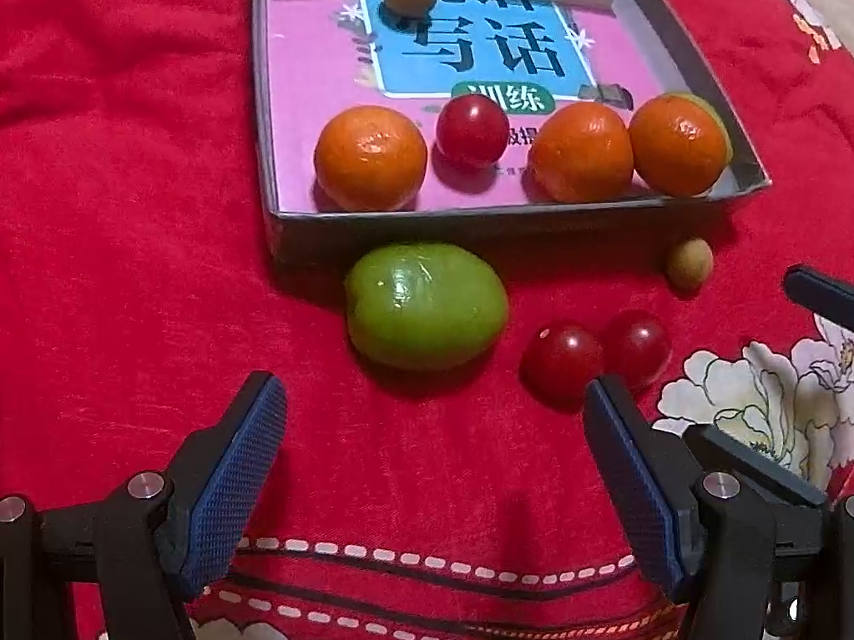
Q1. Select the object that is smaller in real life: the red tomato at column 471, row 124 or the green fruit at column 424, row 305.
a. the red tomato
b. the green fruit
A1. a

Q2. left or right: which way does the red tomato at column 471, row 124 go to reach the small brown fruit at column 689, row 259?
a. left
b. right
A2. b

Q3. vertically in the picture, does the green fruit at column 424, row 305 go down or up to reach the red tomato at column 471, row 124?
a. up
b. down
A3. a

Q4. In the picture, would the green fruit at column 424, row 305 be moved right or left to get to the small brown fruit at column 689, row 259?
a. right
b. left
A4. a

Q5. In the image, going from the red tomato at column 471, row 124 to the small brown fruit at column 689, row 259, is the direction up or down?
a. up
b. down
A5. b

